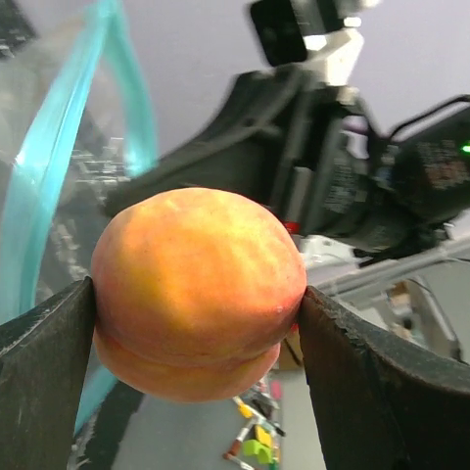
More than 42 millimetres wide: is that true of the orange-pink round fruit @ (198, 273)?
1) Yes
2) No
1) Yes
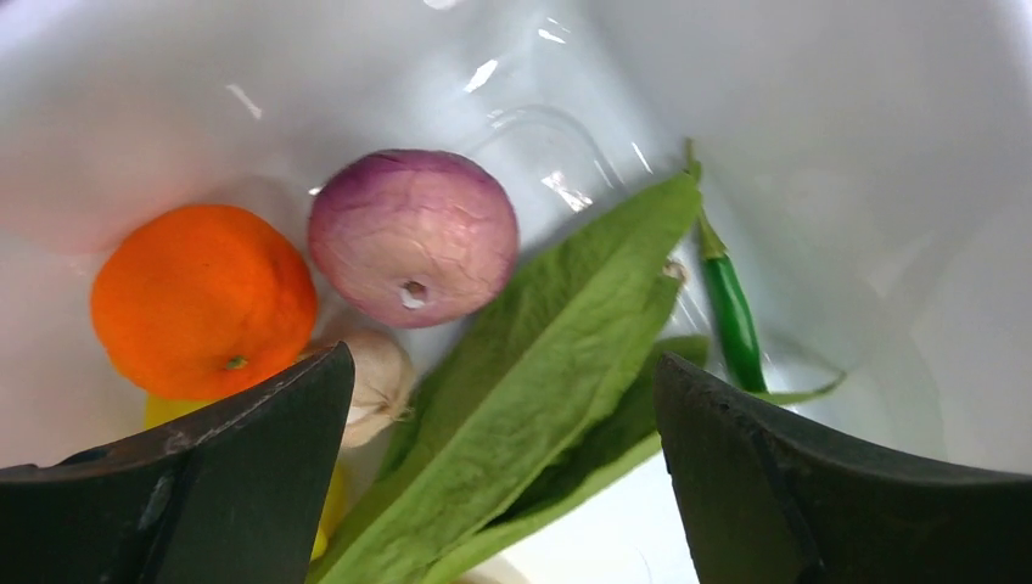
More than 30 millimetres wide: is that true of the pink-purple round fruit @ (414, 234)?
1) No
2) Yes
2) Yes
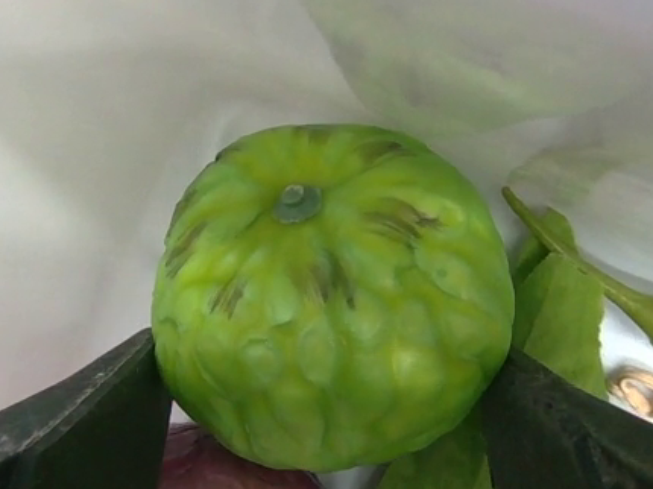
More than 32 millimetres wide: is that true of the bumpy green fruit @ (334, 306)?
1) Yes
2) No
1) Yes
